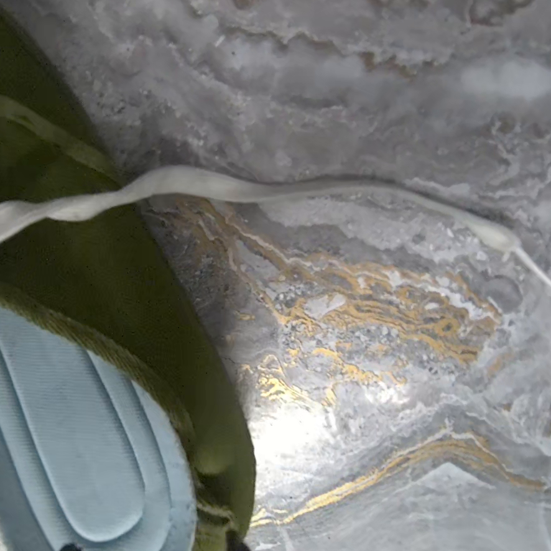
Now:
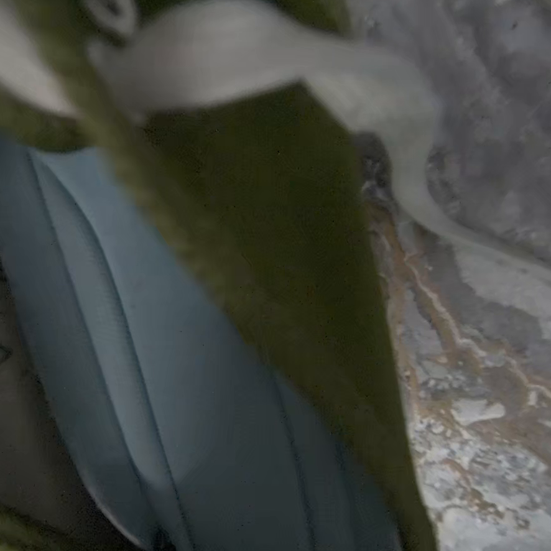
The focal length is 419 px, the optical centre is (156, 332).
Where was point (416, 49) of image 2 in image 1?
[179, 94]
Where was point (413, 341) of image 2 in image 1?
[256, 272]
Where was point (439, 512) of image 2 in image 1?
[330, 389]
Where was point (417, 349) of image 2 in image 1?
[261, 276]
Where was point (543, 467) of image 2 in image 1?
[396, 331]
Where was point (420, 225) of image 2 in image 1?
[224, 200]
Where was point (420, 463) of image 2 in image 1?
[298, 357]
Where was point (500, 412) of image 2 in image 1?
[342, 300]
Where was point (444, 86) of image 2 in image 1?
[205, 107]
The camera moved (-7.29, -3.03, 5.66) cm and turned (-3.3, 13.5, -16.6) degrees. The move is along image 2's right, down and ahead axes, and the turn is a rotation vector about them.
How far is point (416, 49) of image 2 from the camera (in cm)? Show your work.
Match in image 1: (179, 94)
Lens distortion: small, but non-square pixels can throw off triangulation
Depth: about 11.2 cm
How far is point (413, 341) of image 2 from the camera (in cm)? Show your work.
Match in image 1: (256, 272)
Lens distortion: small
Without the rotation = (256, 272) rotated by (3.3, -13.5, 16.6) degrees = (173, 266)
Shift in x = 173 - 413 = -240 px
Pixels from centre = 173 - 156 = 17 px
Depth = (focal length * move right - pixels from centre * move ahead) / shift = (419 * (-7.29) - 17 * 5.66) / (-240) = (-3054.51 - 96.22) / (-240) = -3150.73 / (-240) = 13.1 cm
